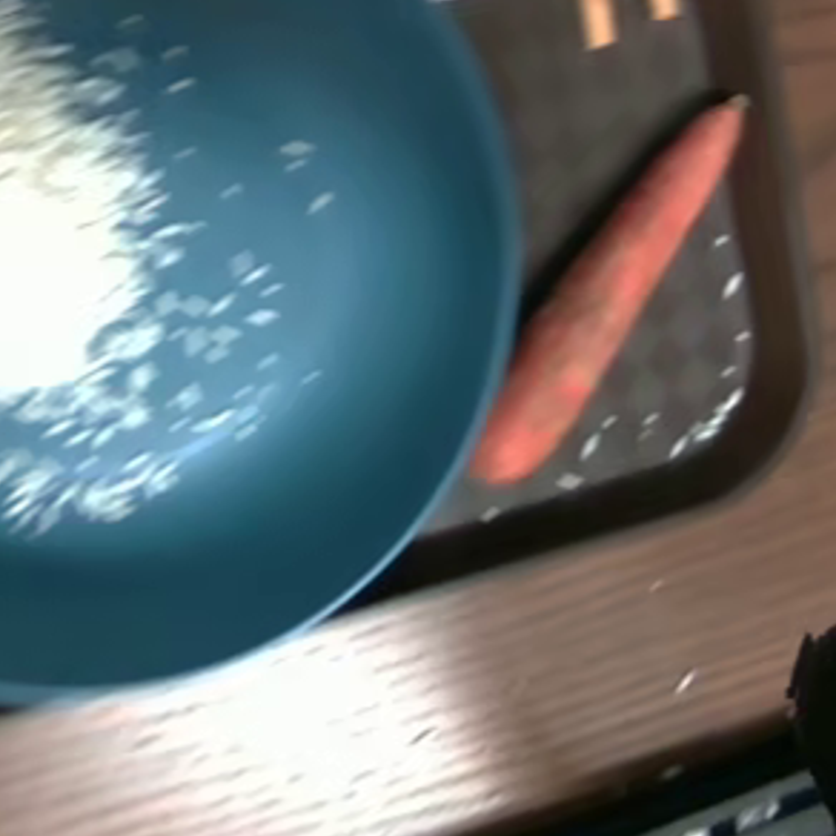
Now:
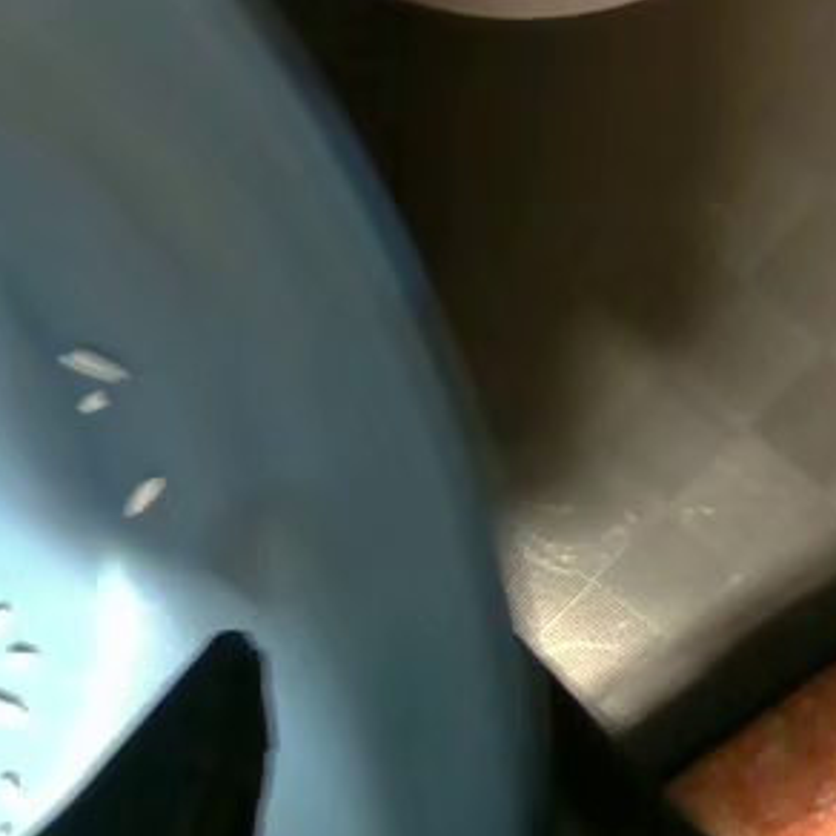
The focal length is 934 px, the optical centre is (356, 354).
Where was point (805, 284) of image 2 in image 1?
[550, 90]
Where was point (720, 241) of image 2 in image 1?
[516, 78]
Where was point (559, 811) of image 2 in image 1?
on the gripper
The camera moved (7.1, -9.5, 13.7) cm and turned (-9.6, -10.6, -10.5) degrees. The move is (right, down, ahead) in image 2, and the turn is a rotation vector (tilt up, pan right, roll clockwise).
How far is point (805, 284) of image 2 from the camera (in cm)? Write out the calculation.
Same point in image 1: (550, 90)
Lens distortion: small
With the camera's turn undone = (550, 90) rotated by (9.6, 10.6, 10.5) degrees = (826, -49)
Parallax in y = -49 - 284 = -333 px
Pixels from centre = -49 - 354 = -403 px
Depth = (focal length * move down - pixels from centre * move ahead) / parallax = (934 * (-9.5) - (-403) * 13.7) / (-333) = (-8873 - (-5521.1)) / (-333) = -3351.9 / (-333) = 10.1 cm
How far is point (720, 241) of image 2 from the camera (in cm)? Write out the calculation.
Same point in image 1: (516, 78)
Lens distortion: small
With the camera's turn undone = (516, 78) rotated by (9.6, 10.6, 10.5) degrees = (789, -68)
Parallax in y = -68 - 241 = -309 px
Pixels from centre = -68 - 354 = -422 px
Depth = (focal length * move down - pixels from centre * move ahead) / parallax = (934 * (-9.5) - (-422) * 13.7) / (-309) = (-8873 - (-5781.4)) / (-309) = -3091.6 / (-309) = 10.0 cm
